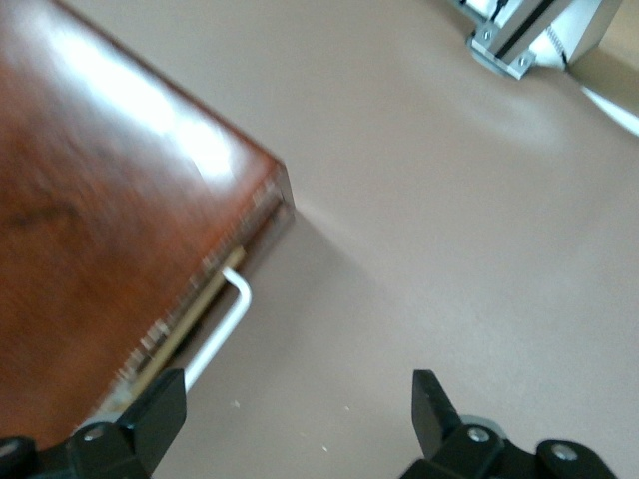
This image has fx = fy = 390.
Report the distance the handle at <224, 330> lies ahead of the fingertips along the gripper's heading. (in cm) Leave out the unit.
15.0
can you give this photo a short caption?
gripper near a wooden drawer or box
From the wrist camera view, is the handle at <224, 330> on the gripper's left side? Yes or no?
Yes
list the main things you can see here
brown wooden furniture, white handle, black gripper fingers, metal frame piece, plain beige surface
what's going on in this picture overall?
it's a close view from a gripper looking down at a plain beige surface. a shiny brown wooden piece with a white handle takes up the left side, and two black gripper fingers poke in at the bottom. part of a metal frame shows in the top right corner.
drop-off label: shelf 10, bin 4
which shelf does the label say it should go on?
shelf 10
